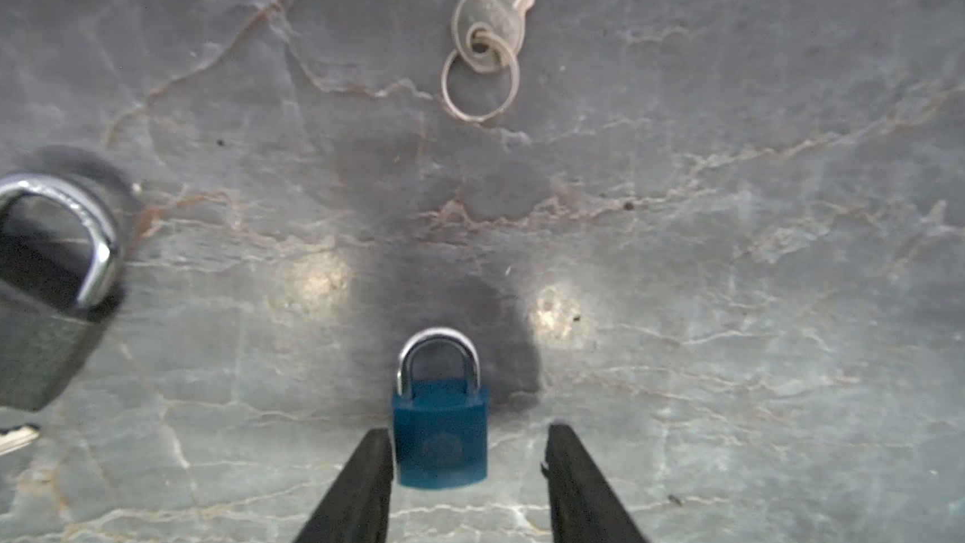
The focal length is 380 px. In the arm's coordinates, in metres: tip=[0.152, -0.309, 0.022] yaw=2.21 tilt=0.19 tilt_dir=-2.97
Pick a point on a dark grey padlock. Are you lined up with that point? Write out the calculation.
Dark grey padlock: pixel (34, 337)
Spot straight below the gripper: (458, 447)
Error right in the image ≈ -0.090 m
Error up in the image ≈ 0.033 m
Image right, in the arm's axes = (cos(yaw), sin(yaw)) = (cos(2.21), sin(2.21)) = (-0.597, 0.803)
Image up, in the arm's axes = (-sin(yaw), cos(yaw)) = (-0.803, -0.597)
Move = error right × image right + error up × image up = -0.090 × (-0.597, 0.803) + 0.033 × (-0.803, -0.597) = (0.027, -0.092) m
New position = tip + move = (0.152, -0.309) + (0.027, -0.092) = (0.179, -0.401) m
Length of the move = √(0.027² + (-0.092)²) = 0.096 m
Lined up (within 0.02 m)? 0.096 ≥ 0.02, so no
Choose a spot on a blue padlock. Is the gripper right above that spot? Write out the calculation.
Blue padlock: pixel (442, 407)
Spot straight below the gripper: (458, 447)
Error right in the image ≈ -0.004 m
Error up in the image ≈ 0.011 m
Image right, in the arm's axes = (cos(yaw), sin(yaw)) = (cos(2.21), sin(2.21)) = (-0.597, 0.803)
Image up, in the arm's axes = (-sin(yaw), cos(yaw)) = (-0.803, -0.597)
Move = error right × image right + error up × image up = -0.004 × (-0.597, 0.803) + 0.011 × (-0.803, -0.597) = (-0.006, -0.010) m
New position = tip + move = (0.152, -0.309) + (-0.006, -0.010) = (0.146, -0.319) m
Length of the move = √((-0.006)² + (-0.010)²) = 0.012 m
Lined up (within 0.02 m)? 0.012 < 0.02, so yes
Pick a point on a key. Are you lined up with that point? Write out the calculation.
Key: pixel (494, 5)
Spot straight below the gripper: (458, 447)
Error right in the image ≈ 0.008 m
Error up in the image ≈ 0.096 m
Image right, in the arm's axes = (cos(yaw), sin(yaw)) = (cos(2.21), sin(2.21)) = (-0.597, 0.803)
Image up, in the arm's axes = (-sin(yaw), cos(yaw)) = (-0.803, -0.597)
Move = error right × image right + error up × image up = 0.008 × (-0.597, 0.803) + 0.096 × (-0.803, -0.597) = (-0.082, -0.051) m
New position = tip + move = (0.152, -0.309) + (-0.082, -0.051) = (0.070, -0.360) m
Length of the move = √((-0.082)² + (-0.051)²) = 0.097 m
Lined up (within 0.02 m)? 0.097 ≥ 0.02, so no
